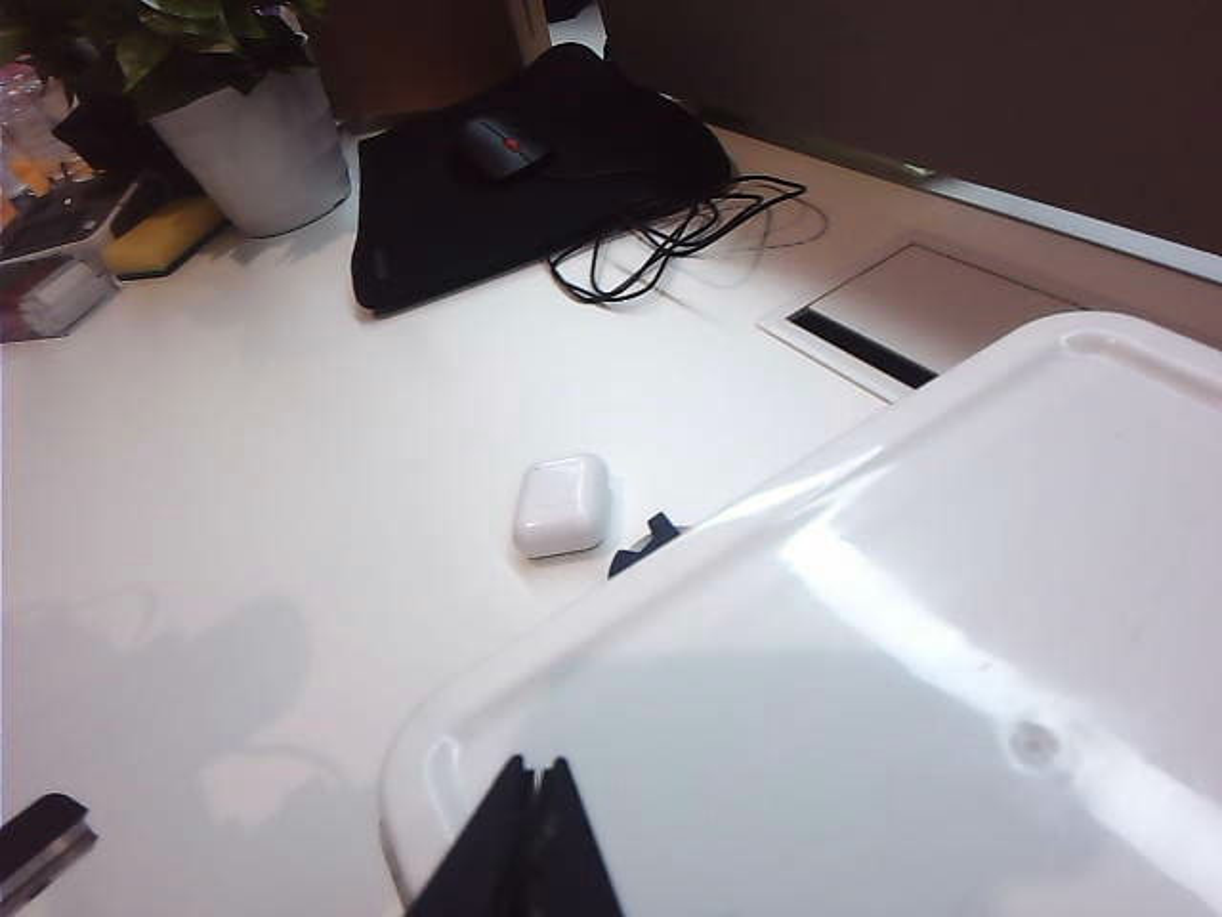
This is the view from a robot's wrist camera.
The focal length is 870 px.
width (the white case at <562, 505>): 0.044 metres
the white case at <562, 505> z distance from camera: 0.398 metres
